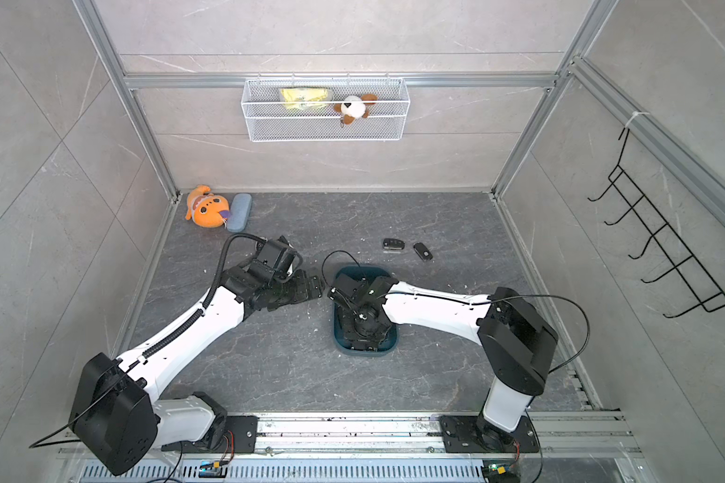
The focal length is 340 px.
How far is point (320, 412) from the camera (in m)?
0.782
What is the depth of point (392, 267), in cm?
103.3
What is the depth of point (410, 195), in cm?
122.2
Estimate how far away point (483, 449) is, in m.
0.728
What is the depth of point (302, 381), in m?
0.828
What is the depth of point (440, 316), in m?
0.535
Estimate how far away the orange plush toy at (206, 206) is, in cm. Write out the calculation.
Edges: (187, 202), (224, 210)
Physical span ≈ 12.4 cm
Apparent span = √((224 − 187)² + (210 − 202)²) = 38 px
Depth = focal length × physical span / apparent span = 340 × 12.4 / 38 = 110.9 cm
